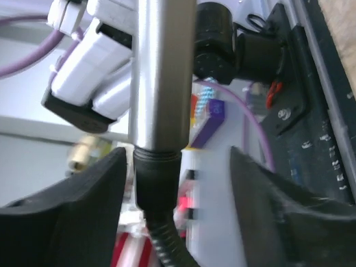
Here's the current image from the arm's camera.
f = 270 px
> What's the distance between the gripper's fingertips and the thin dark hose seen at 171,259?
54 mm.
